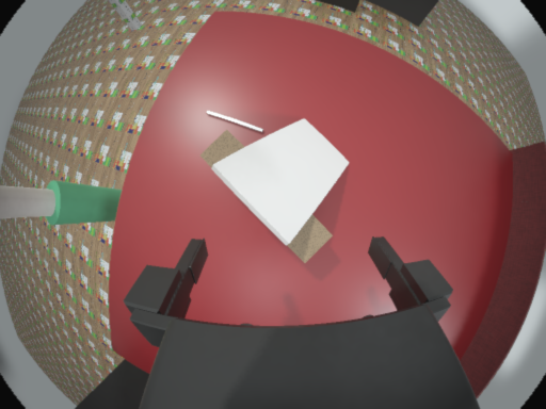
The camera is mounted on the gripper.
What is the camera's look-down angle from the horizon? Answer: 89°.
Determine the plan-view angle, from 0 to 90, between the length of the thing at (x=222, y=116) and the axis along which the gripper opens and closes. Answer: 23°.
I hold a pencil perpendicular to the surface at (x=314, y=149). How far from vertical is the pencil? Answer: 39°.
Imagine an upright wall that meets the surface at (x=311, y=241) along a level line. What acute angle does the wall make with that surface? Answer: 90°.
